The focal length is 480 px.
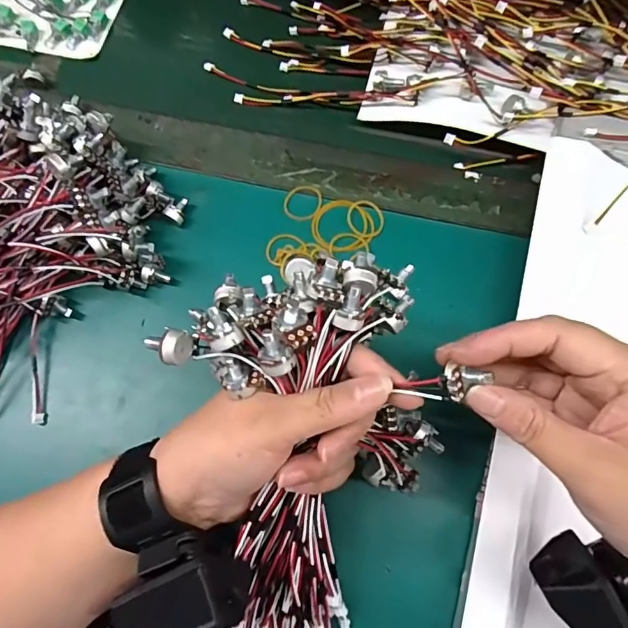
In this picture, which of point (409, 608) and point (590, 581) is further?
point (409, 608)

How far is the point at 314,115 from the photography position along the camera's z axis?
0.404 meters

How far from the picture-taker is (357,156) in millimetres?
389

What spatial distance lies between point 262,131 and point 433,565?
34.6 cm

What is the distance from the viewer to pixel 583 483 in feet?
0.630

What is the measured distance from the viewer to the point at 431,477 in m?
0.318

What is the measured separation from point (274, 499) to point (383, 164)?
26.9 cm

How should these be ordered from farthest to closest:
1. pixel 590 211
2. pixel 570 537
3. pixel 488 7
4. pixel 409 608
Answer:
pixel 488 7 > pixel 590 211 > pixel 409 608 > pixel 570 537

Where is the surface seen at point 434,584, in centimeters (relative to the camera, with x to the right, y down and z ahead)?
(7.6, 17.0, 30.0)

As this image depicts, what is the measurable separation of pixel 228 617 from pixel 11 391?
0.781 ft

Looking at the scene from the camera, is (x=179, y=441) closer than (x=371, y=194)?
Yes

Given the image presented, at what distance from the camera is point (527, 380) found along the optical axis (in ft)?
0.783

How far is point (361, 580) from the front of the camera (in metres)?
0.301

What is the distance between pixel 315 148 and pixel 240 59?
0.395ft

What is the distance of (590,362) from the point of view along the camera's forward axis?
198 mm

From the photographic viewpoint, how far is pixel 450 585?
29.9 cm

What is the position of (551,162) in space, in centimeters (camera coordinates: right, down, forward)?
(17.2, -11.0, 34.6)

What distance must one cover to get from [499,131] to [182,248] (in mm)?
262

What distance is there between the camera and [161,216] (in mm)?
368

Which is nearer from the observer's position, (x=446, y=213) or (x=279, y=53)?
(x=446, y=213)

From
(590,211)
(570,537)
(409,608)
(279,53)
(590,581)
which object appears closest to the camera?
(590,581)

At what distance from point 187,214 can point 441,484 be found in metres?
0.271

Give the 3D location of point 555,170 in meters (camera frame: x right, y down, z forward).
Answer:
(0.174, -0.104, 0.344)
